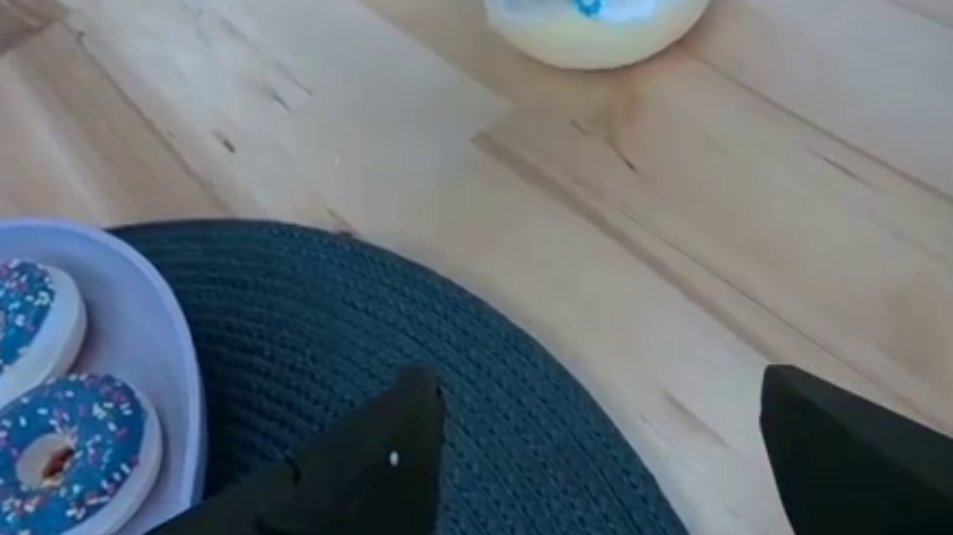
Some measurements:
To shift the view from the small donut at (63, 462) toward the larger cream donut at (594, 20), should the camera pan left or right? right
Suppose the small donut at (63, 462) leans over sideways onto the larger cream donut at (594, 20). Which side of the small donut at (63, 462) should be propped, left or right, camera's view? right
